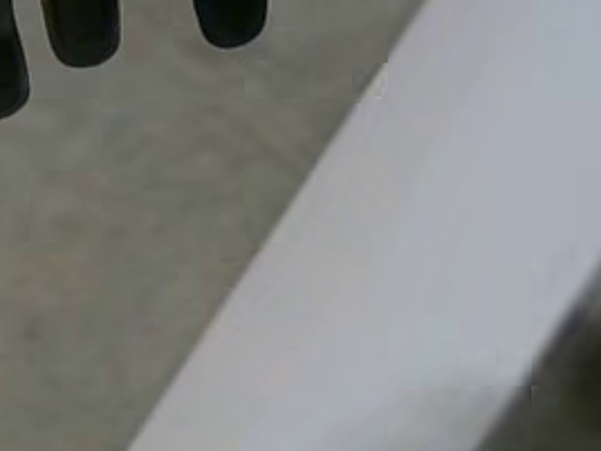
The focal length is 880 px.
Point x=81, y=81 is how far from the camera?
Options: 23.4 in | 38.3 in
23.4 in
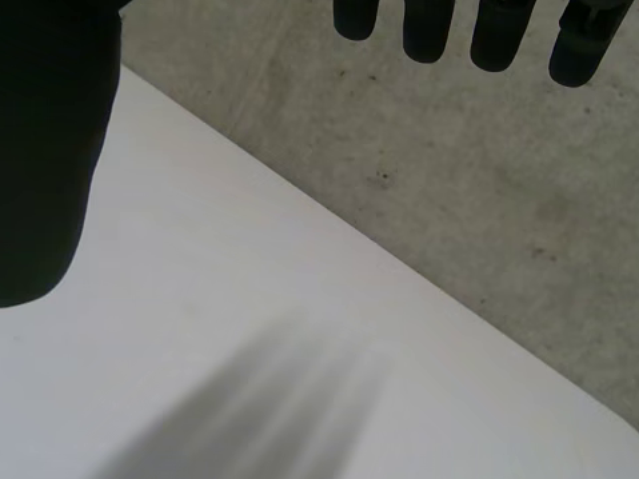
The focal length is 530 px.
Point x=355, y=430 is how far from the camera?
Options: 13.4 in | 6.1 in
13.4 in
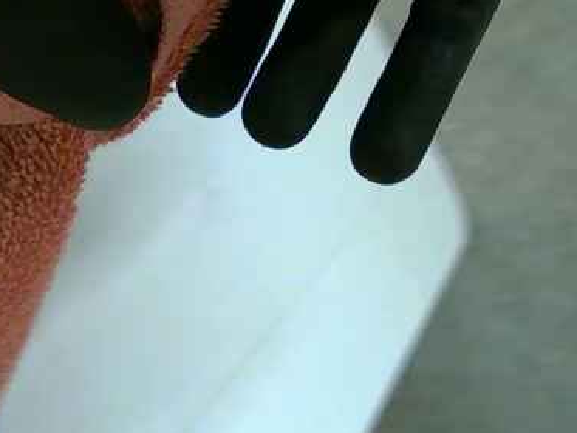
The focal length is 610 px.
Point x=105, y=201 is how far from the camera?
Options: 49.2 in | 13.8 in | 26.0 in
13.8 in
